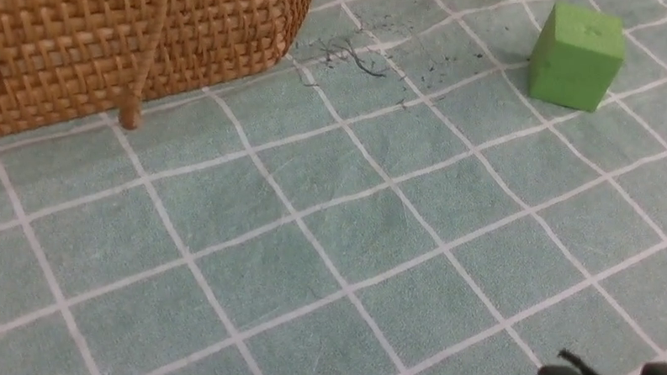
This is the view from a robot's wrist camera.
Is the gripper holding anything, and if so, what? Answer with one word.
Nothing
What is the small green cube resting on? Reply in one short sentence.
The green cube is resting on a cloth.
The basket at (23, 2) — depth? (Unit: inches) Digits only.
10.6
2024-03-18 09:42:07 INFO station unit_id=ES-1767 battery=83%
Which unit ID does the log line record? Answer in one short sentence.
The log line records the unit ID ES-1767.
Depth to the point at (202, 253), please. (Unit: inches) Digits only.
11.2
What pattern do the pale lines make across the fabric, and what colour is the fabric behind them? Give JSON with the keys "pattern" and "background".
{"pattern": "grid", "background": "muted green"}
